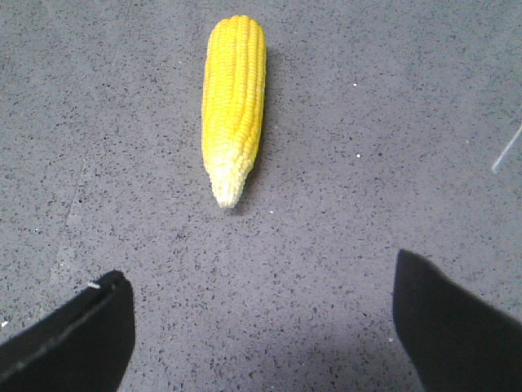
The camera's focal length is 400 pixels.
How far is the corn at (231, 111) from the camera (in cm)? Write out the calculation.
Physical size ≈ 4.6 cm
Edges: (201, 109), (261, 113)
Size in the image = √((261 − 201)² + (113 − 109)²) = 60 px
Distance = focal length × physical size ÷ size in the image = 400 × 4.6 ÷ 60 = 30.7 cm
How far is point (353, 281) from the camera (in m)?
0.267
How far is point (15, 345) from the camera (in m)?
0.077
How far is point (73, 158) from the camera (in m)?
0.324
